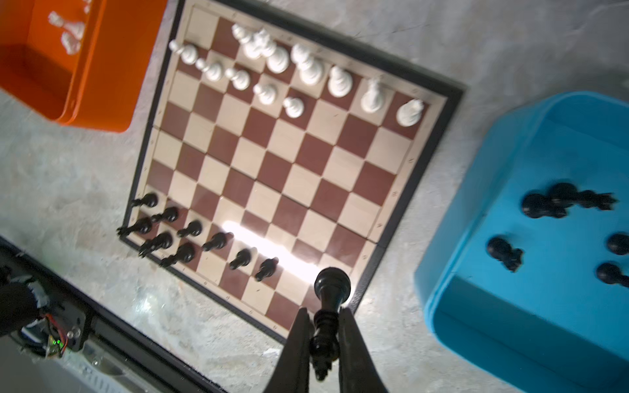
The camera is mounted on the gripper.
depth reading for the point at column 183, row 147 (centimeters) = 24
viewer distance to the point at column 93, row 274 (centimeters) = 31
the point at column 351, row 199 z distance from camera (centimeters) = 21
